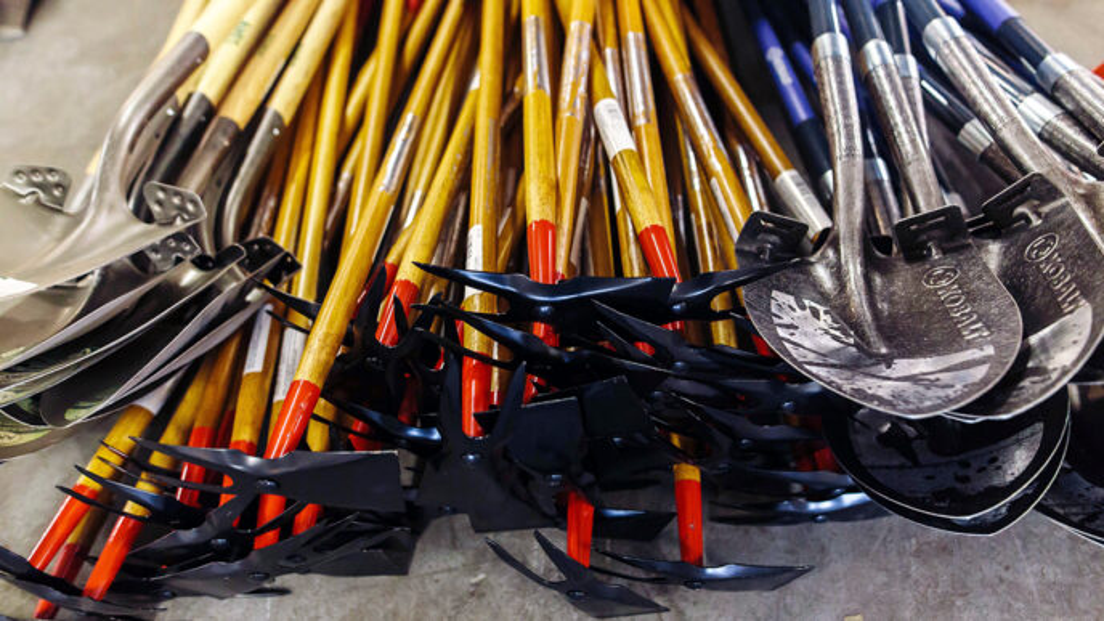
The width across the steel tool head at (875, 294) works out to 20.9 centimetres.
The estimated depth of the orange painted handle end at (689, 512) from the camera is 78.4 centimetres.
